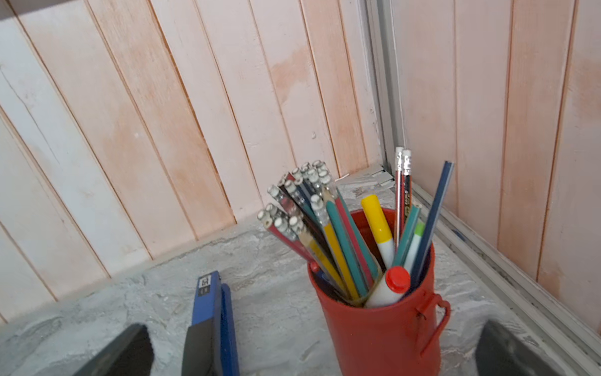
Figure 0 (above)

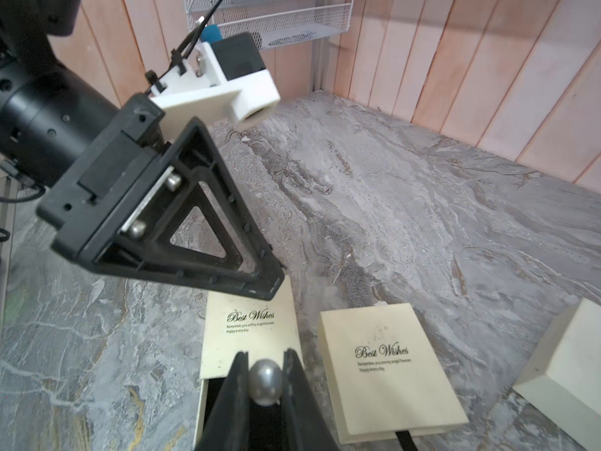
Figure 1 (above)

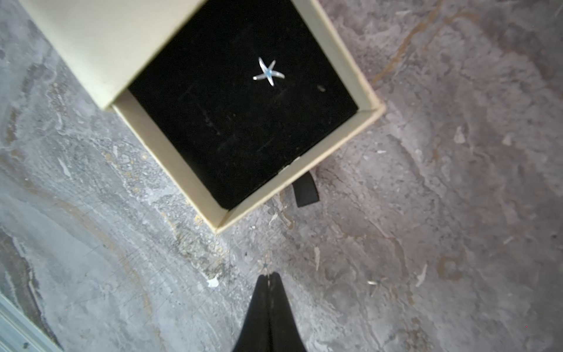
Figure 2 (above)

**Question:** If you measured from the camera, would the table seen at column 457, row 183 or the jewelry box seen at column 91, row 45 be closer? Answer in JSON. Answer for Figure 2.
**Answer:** {"value": "jewelry box"}

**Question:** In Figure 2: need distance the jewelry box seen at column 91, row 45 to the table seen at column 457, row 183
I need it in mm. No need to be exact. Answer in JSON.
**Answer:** {"value_mm": 159}

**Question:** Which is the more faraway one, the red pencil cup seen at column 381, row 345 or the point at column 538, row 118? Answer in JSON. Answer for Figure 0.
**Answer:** {"value": "point at column 538, row 118"}

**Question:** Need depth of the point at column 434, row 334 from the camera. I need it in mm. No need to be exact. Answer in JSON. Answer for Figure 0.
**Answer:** {"value_mm": 246}

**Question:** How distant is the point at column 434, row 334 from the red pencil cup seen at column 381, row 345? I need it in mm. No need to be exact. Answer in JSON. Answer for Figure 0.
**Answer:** {"value_mm": 43}

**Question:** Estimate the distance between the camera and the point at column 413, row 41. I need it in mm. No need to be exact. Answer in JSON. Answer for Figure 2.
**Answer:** {"value_mm": 85}

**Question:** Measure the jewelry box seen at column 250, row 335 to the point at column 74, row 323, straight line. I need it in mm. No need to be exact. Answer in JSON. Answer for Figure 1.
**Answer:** {"value_mm": 190}

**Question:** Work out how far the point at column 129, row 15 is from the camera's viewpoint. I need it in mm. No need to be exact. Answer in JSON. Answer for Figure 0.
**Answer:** {"value_mm": 387}

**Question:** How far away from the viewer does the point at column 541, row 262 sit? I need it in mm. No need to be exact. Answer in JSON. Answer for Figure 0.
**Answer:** {"value_mm": 336}

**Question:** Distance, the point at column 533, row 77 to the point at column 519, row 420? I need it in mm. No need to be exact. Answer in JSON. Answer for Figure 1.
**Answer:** {"value_mm": 453}

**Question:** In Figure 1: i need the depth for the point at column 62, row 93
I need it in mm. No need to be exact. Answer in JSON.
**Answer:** {"value_mm": 103}

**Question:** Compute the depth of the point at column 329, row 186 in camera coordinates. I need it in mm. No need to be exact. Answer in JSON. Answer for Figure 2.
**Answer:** {"value_mm": 102}

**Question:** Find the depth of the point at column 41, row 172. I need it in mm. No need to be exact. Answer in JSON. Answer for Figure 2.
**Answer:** {"value_mm": 122}

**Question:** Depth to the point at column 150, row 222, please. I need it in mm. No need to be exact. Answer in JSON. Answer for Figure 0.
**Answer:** {"value_mm": 510}

